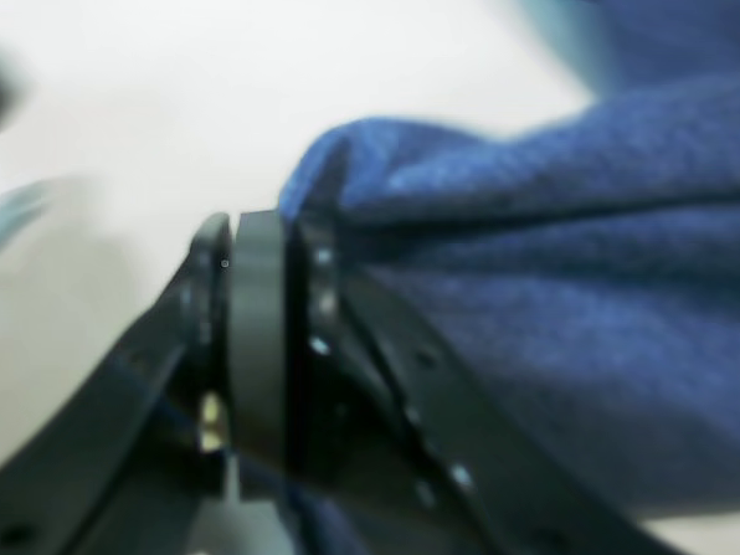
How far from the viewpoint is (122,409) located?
0.072 m

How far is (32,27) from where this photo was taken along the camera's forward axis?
18.0cm

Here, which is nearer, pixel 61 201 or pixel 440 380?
pixel 440 380

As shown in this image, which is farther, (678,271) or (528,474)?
(678,271)

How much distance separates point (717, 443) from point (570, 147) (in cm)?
6.9

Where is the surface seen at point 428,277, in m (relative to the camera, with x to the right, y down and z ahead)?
(0.012, 0.000, 0.149)

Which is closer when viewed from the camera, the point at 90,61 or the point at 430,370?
the point at 430,370

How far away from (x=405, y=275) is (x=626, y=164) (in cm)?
5.3

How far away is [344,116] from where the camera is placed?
18.0 centimetres

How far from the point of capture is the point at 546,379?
0.474 ft

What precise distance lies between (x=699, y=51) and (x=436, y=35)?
66 mm

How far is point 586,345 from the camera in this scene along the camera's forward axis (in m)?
0.148

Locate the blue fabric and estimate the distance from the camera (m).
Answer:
[704, 317], 0.153 m

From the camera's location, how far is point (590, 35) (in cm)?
18.3

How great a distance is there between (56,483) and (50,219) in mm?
122

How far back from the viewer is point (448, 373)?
0.083m

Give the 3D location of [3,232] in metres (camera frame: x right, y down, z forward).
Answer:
(-0.092, -0.011, 0.164)

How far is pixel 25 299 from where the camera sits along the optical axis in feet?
0.527
